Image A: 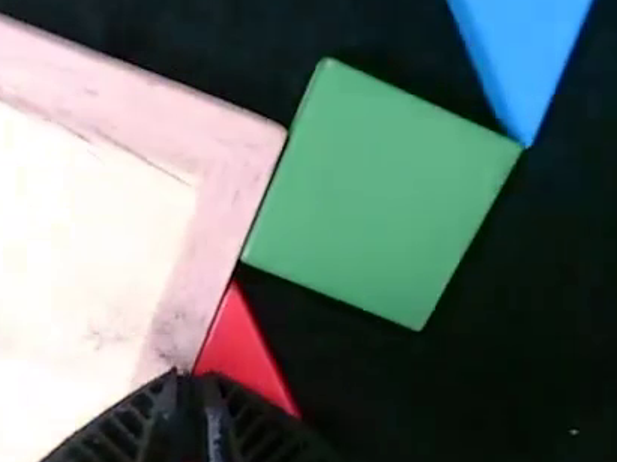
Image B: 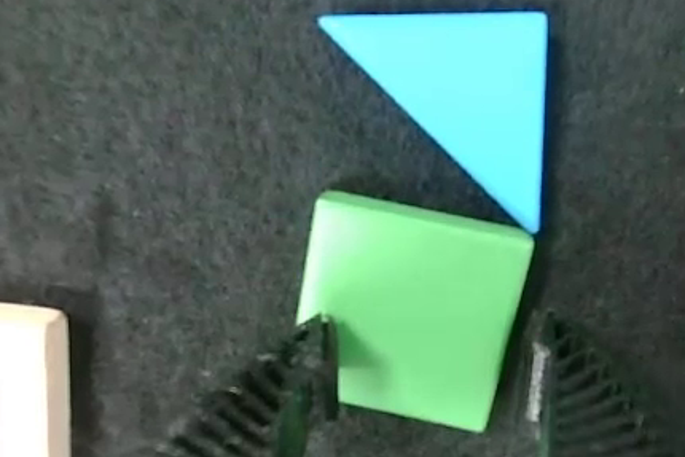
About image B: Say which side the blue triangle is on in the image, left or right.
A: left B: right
B
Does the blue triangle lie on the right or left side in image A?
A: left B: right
B
